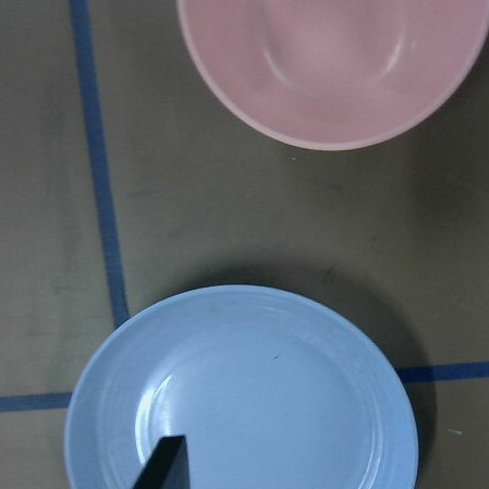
end effector tip to the pink bowl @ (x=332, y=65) distance (inches) = 7.7
left or right from the fingertips to the blue plate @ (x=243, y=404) = left
the blue plate forward offset from the fingertips along the tool axis (inches) = 5.5
